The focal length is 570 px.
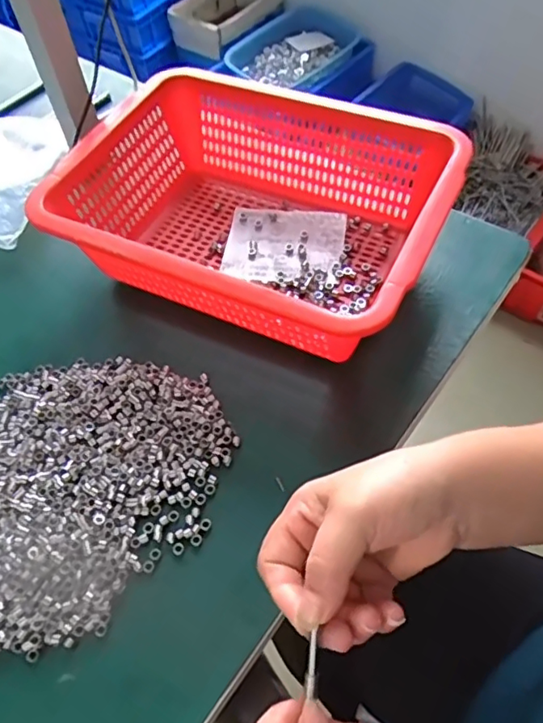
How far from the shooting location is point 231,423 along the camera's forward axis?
0.432m

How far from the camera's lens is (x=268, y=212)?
0.558 m

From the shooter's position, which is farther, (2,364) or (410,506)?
(2,364)

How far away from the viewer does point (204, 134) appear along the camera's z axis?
0.578 metres

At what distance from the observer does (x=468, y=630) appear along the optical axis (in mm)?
491

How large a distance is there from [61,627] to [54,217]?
0.958 ft

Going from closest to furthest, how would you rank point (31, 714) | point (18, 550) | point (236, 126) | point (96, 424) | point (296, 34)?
point (31, 714) → point (18, 550) → point (96, 424) → point (236, 126) → point (296, 34)

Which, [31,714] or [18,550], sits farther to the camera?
[18,550]

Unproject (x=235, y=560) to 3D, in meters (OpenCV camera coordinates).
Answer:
(-0.024, 0.132, 0.377)

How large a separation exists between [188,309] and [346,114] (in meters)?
0.218

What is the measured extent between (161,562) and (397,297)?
23.6 cm

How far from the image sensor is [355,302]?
0.480 m

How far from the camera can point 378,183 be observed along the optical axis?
0.521m

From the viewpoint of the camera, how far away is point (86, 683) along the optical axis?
0.345 meters

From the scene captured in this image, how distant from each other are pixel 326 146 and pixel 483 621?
1.455ft

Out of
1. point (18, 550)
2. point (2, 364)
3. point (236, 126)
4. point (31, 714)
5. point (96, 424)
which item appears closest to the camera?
point (31, 714)

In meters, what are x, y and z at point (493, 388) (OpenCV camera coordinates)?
(0.535, 0.065, 1.369)

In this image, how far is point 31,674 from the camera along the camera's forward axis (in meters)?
0.348

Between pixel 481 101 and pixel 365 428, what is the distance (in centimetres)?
162.9

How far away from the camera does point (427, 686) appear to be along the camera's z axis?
0.501m

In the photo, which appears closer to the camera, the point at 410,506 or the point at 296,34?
the point at 410,506

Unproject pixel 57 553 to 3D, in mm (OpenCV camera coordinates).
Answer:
(-143, 128, 379)

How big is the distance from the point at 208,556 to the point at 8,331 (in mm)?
283
